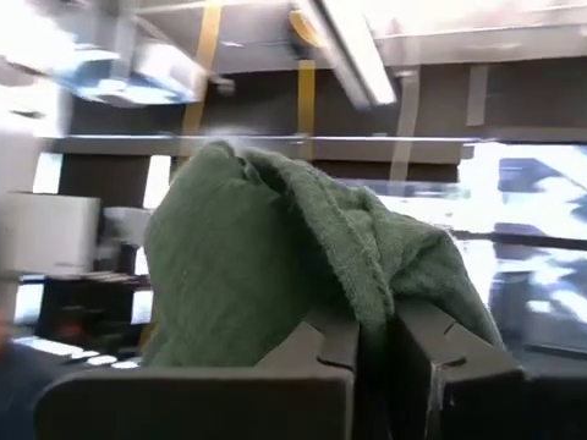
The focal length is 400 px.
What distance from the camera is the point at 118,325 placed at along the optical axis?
249.3 centimetres

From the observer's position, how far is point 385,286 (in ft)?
0.270

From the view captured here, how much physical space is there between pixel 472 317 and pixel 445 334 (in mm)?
29

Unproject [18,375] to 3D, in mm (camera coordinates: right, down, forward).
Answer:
(-693, 396, 1058)

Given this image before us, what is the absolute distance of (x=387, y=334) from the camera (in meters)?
0.080

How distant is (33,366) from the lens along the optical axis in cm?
108.5

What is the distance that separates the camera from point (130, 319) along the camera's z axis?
8.119 ft

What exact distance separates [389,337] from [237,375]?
0.178 ft

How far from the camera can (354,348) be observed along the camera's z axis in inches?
2.50

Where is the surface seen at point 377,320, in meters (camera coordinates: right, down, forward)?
(0.017, 0.020, 0.078)

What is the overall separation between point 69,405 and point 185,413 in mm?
11

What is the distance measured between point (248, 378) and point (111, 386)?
0.012 meters

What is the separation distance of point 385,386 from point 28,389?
1.240 m

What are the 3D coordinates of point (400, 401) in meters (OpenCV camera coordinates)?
(0.022, 0.037, 0.078)

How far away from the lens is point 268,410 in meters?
0.035

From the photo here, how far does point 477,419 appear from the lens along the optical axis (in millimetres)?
44

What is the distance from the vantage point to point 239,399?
35mm
